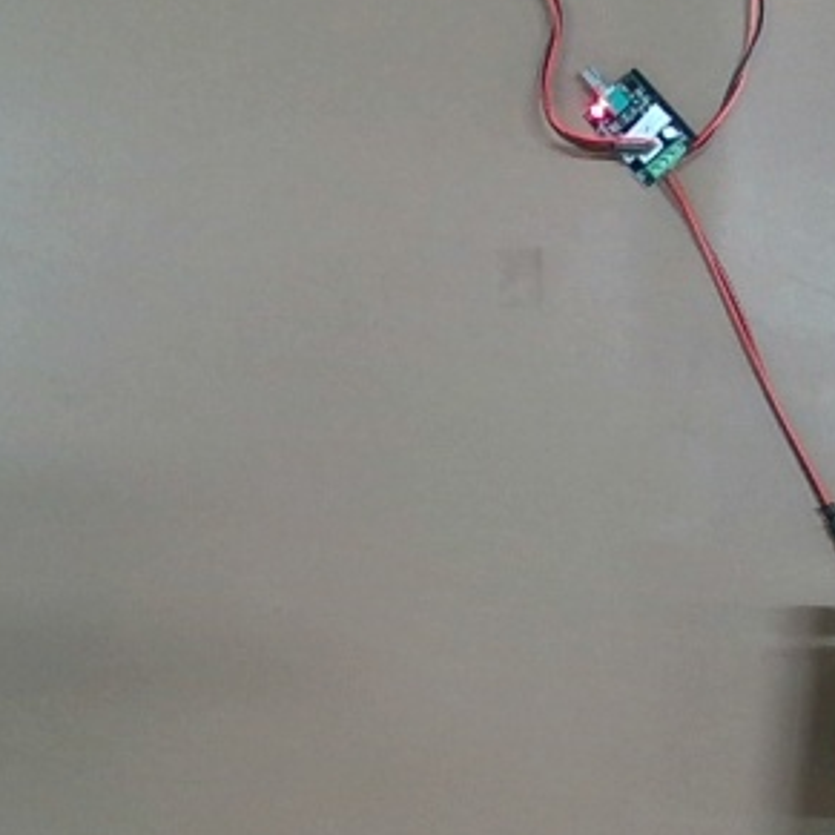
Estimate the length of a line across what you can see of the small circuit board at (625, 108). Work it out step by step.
Actual size ≈ 6.3 cm
Edge pixels: (593, 70), (674, 167)
Apparent size = √((674 − 593)² + (167 − 70)²) = 126 px
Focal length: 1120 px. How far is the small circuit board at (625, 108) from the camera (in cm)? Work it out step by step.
Distance = focal length × actual size ÷ apparent size = 1120 × 6.3 ÷ 126 = 56.0 cm
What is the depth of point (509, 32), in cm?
55.3
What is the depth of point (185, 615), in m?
0.576
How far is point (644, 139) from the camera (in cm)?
55.4
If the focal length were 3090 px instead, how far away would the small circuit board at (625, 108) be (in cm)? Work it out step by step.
Distance = focal length × actual size ÷ apparent size = 3090 × 6.3 ÷ 126 = 154.5 cm
